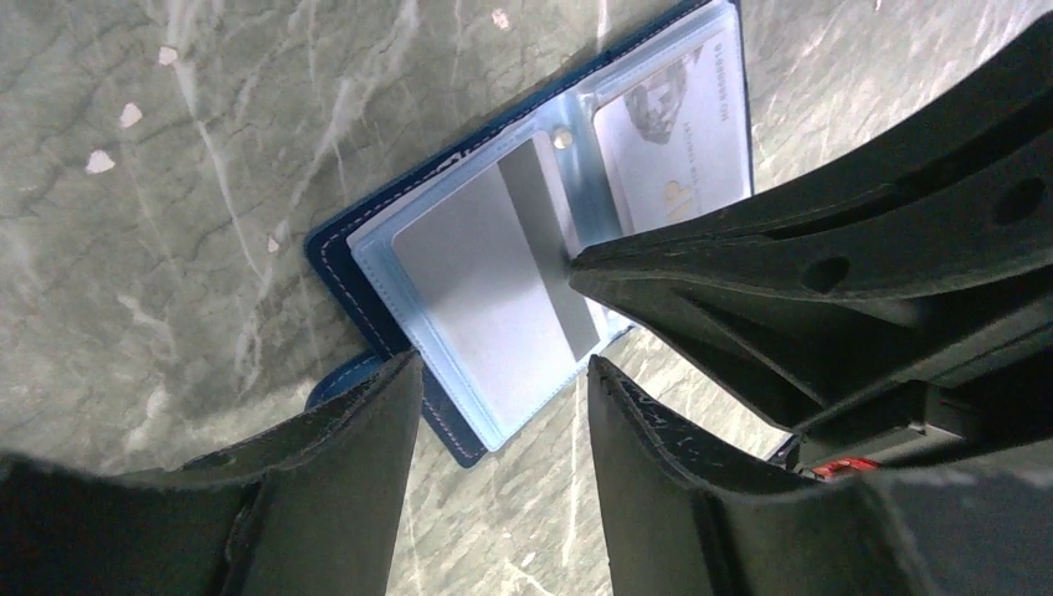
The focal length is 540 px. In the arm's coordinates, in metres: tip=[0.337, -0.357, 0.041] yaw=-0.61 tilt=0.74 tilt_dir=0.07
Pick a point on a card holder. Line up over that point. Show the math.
Card holder: pixel (612, 158)
Spot straight below the gripper: (471, 338)
Offset right in the image ~ 0.047 m
Offset up in the image ~ 0.050 m
Image right, in the arm's axes = (cos(yaw), sin(yaw)) = (cos(-0.61), sin(-0.61)) = (0.820, -0.573)
Image up, in the arm's axes = (-sin(yaw), cos(yaw)) = (0.573, 0.820)
Move = offset right * image right + offset up * image up = 0.047 * (0.820, -0.573) + 0.050 * (0.573, 0.820) = (0.067, 0.014) m
Target = tip + move = (0.337, -0.357) + (0.067, 0.014) = (0.404, -0.343) m
Distance to move = sqrt(0.067**2 + 0.014**2) = 0.068 m
Lined up before the move (within 0.02 m)? 0.068 >= 0.02, so no
